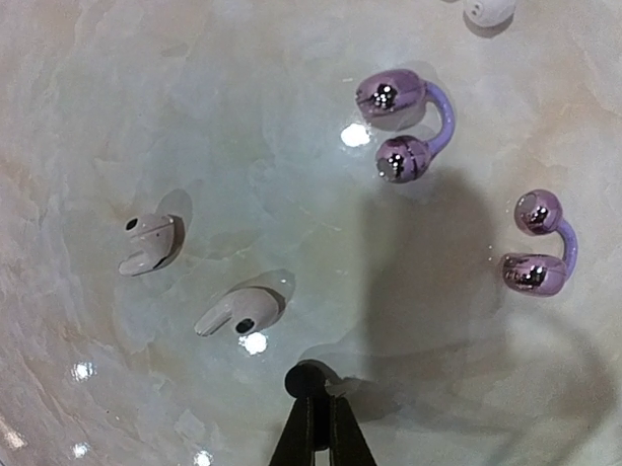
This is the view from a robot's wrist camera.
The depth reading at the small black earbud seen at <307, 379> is 10 cm.
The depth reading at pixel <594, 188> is 8 cm.
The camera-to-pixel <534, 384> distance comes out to 9 cm.
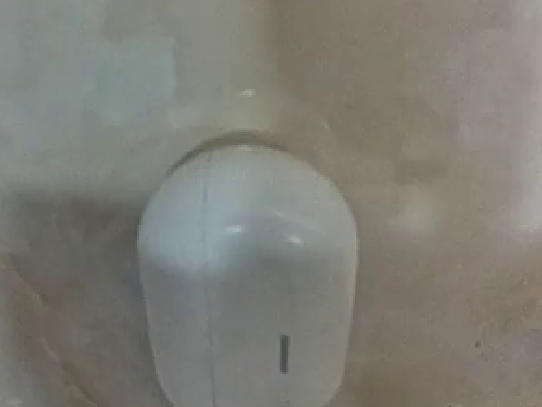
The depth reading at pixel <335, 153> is 12 cm.
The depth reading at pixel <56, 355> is 15 cm.
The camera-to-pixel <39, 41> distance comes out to 11 cm.
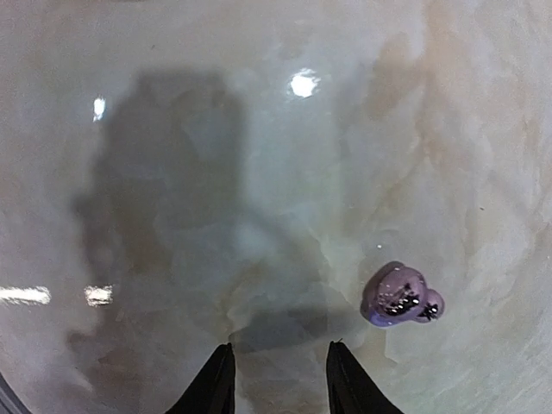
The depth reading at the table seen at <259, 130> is 8 cm.
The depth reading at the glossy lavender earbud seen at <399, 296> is 9 cm.
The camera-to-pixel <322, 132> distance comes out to 8 cm.
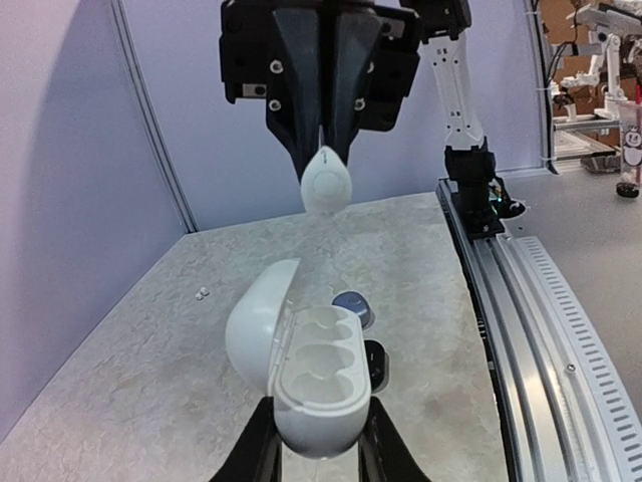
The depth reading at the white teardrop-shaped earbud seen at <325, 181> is 10 cm.
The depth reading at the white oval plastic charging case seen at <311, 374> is 8 cm.
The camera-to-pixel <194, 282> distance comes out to 67 cm.
